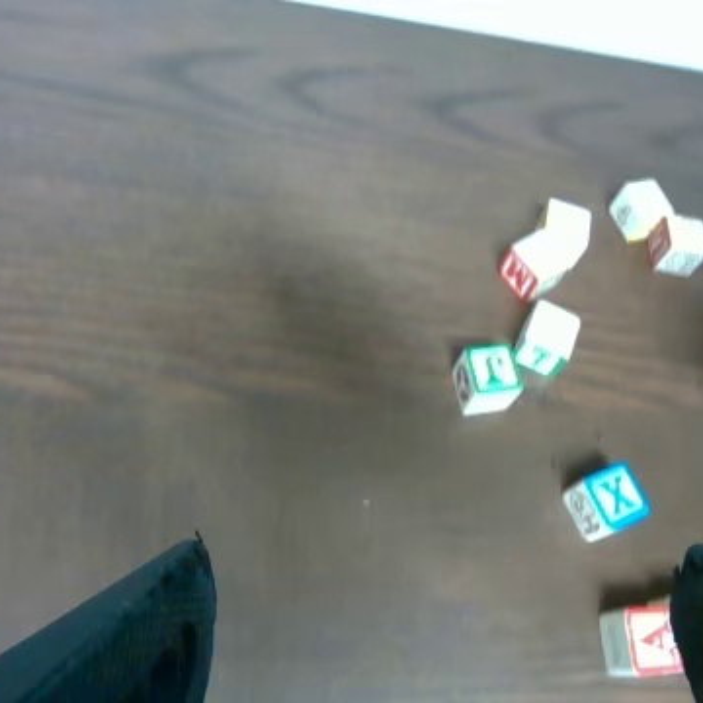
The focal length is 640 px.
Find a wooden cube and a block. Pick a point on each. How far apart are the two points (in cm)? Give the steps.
Wooden cube: at (639, 206), depth ≈ 45.3 cm
Block: at (551, 329), depth ≈ 38.5 cm
Difference in the image plane ≈ 11.7 cm
Depth difference = 45.3 - 38.5 = 6.8 cm
Distance = √(difference in the image plane² + depth difference²) = √(11.7² + 6.8²) = 13.5 cm
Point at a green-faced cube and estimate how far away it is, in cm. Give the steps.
Position in the image: (487, 373)
Edge pixels: (479, 347), (495, 411)
Apparent size = √((495 - 479)² + (411 - 347)²) = 66 px
Real size ≈ 4.0 cm
Distance from the camera = focal length × real size / apparent size = 640 × 4.0 / 66 = 38.8 cm
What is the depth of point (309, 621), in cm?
30.9
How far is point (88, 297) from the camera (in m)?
0.356
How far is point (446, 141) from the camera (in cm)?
47.7
